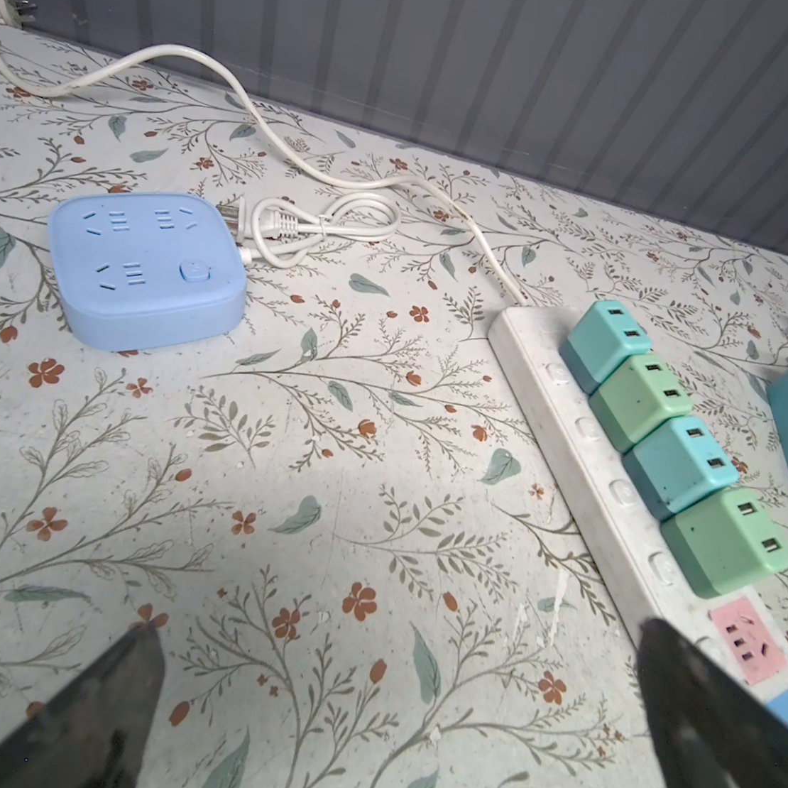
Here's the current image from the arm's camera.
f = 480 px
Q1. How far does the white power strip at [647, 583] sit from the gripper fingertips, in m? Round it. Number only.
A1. 0.22

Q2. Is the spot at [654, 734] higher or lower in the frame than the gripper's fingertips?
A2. lower

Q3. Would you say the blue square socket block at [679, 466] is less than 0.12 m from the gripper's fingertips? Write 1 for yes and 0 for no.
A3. 0

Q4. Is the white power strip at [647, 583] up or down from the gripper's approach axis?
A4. down

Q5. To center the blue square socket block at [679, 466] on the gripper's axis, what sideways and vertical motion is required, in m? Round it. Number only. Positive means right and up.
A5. 0.16, -0.07

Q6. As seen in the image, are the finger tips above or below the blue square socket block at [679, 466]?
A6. below

